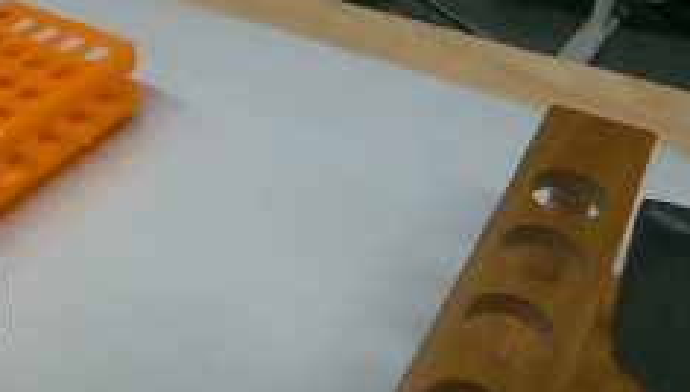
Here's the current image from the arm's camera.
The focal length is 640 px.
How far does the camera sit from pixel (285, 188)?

0.331 m

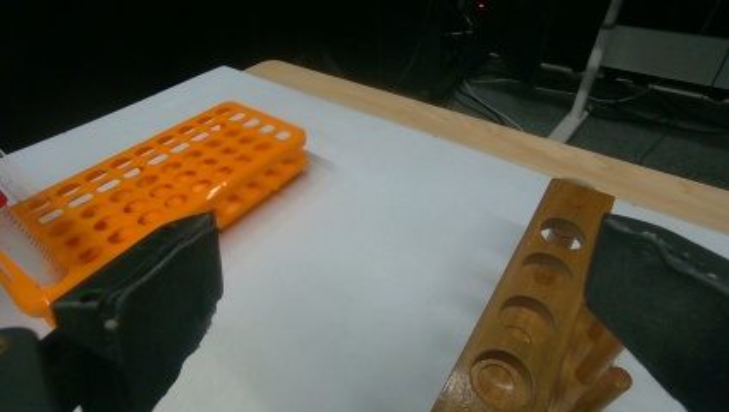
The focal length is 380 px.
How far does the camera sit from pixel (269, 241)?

0.318 m

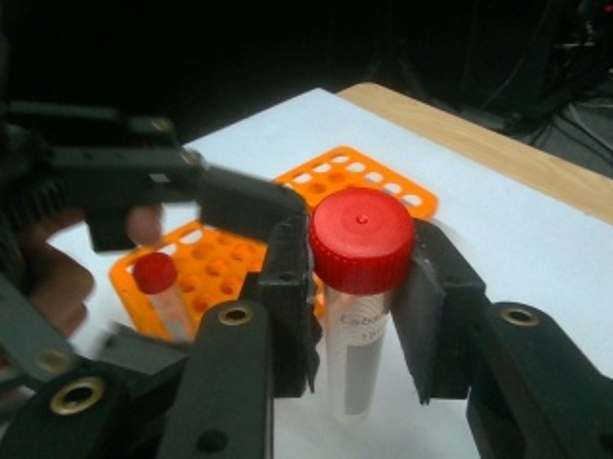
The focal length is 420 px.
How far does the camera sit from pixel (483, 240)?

0.364 m

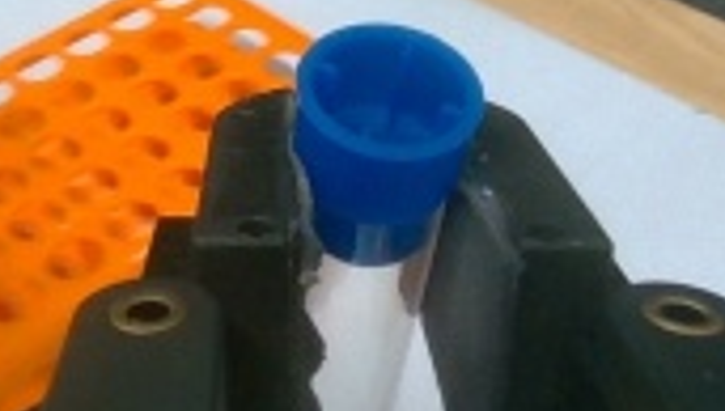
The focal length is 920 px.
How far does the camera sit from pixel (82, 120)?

0.325 m

